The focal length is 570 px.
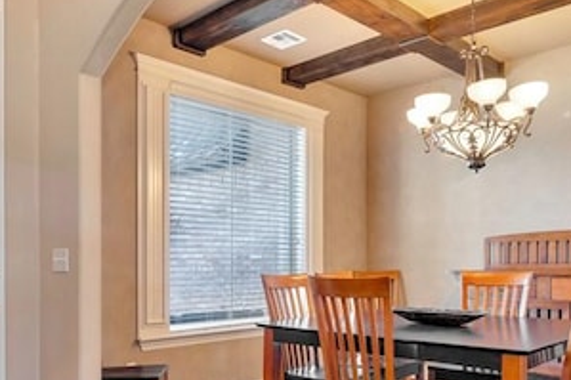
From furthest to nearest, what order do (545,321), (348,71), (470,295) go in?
(348,71) > (470,295) > (545,321)

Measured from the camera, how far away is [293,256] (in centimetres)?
494

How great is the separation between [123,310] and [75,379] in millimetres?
1060

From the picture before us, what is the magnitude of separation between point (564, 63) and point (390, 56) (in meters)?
1.39

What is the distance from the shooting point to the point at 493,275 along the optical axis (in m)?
3.73

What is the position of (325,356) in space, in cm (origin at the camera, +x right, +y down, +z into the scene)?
(18, 77, 259)

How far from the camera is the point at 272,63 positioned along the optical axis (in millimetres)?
4878

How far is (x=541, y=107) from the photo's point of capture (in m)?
4.90

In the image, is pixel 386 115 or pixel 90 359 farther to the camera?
pixel 386 115

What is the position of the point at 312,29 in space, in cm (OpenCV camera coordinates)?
(16, -110, 423)

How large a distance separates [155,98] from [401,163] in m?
2.62

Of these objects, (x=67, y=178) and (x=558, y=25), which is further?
(x=558, y=25)

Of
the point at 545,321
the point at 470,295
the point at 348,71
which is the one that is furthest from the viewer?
the point at 348,71

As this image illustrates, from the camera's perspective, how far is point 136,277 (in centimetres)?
366

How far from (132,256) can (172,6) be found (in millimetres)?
1626

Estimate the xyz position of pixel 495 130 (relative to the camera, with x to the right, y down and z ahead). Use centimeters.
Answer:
(117, -32, 351)

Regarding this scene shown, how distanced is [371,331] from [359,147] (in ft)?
11.4

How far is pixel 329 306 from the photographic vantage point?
258 cm

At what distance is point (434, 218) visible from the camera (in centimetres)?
537

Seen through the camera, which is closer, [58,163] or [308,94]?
[58,163]

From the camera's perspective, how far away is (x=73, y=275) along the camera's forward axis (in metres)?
2.58

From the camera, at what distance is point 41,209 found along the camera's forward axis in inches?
111

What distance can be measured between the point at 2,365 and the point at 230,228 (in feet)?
6.83
